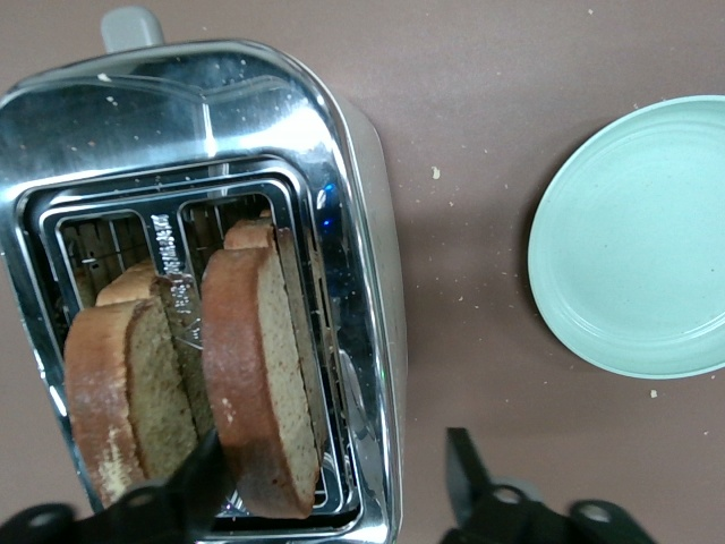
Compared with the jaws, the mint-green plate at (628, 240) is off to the right.
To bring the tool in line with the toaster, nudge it left.
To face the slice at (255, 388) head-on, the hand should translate two centimetres left and three centimetres up.
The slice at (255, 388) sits thirteen centimetres from the camera.
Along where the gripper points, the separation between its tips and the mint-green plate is sixteen centimetres.
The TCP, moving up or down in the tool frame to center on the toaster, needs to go eleven centimetres up.
